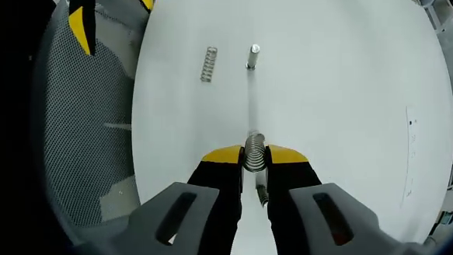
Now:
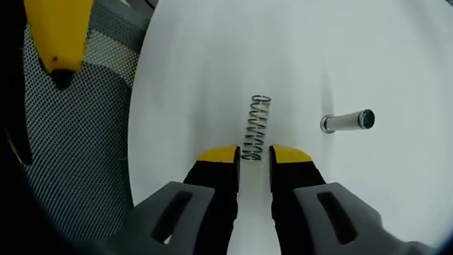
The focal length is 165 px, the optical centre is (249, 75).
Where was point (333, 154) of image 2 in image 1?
[254, 83]
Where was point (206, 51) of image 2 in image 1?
[185, 30]
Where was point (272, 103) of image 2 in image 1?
[218, 54]
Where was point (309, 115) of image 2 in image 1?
[239, 60]
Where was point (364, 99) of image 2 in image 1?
[276, 54]
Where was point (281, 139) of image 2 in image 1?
[223, 72]
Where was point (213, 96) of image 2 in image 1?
[188, 52]
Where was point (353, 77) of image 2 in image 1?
[269, 42]
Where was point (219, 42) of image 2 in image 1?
[192, 25]
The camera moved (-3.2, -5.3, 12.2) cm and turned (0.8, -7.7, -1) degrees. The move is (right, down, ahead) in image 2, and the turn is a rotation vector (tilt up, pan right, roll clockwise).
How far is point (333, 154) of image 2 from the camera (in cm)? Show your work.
Same point in image 1: (254, 83)
Lens distortion: too large to triangulate
Estimated depth: about 11.6 cm
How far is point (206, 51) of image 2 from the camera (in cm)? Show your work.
Same point in image 1: (185, 30)
Lens distortion: too large to triangulate
Estimated depth: about 15.3 cm
